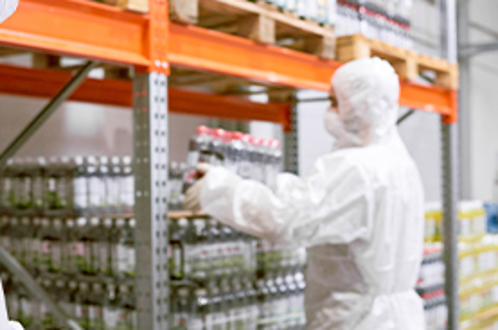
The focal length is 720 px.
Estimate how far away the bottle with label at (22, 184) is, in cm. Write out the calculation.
Edges: (23, 159), (21, 208)
Physical size ~ 30.0 cm
Apparent size = sqrt((23 - 21)**2 + (208 - 159)**2) = 49 px
Distance from the camera = focal length * physical size / apparent size = 720 * 30.0 / 49 = 440.8 cm
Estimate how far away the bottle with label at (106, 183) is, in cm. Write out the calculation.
Edges: (106, 156), (107, 210)
Physical size ~ 32.0 cm
Apparent size = sqrt((107 - 106)**2 + (210 - 156)**2) = 54 px
Distance from the camera = focal length * physical size / apparent size = 720 * 32.0 / 54 = 426.7 cm
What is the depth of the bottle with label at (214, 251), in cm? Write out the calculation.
Edges: (214, 220), (214, 277)
Physical size ~ 32.3 cm
Apparent size = 277 - 220 = 57 px
Distance from the camera = focal length * physical size / apparent size = 720 * 32.3 / 57 = 408.0 cm
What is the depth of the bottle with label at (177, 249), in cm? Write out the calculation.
Edges: (178, 218), (176, 279)
Physical size ~ 33.2 cm
Apparent size = sqrt((178 - 176)**2 + (279 - 218)**2) = 61 px
Distance from the camera = focal length * physical size / apparent size = 720 * 33.2 / 61 = 391.9 cm
